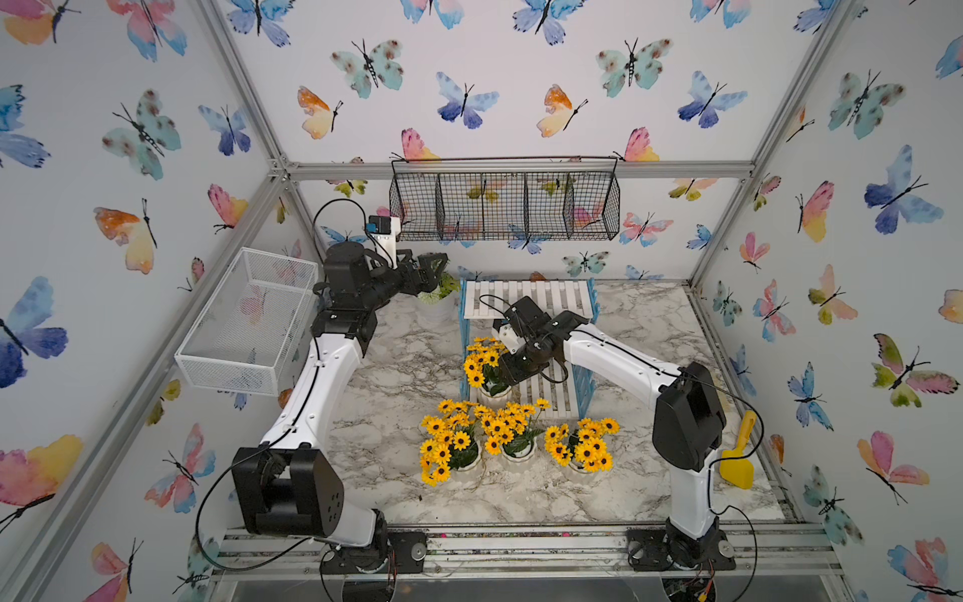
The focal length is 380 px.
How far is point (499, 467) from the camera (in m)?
0.862
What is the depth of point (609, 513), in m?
0.804
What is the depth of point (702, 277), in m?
1.223
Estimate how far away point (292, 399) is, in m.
0.473
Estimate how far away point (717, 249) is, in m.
1.133
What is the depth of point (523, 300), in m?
0.719
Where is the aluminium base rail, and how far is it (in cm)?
(568, 549), 76.6 cm
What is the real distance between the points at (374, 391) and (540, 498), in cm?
49.0
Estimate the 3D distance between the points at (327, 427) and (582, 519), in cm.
58.2
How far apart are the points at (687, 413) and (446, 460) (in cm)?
42.3
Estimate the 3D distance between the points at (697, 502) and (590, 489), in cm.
28.3
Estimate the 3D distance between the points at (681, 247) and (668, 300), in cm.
16.7
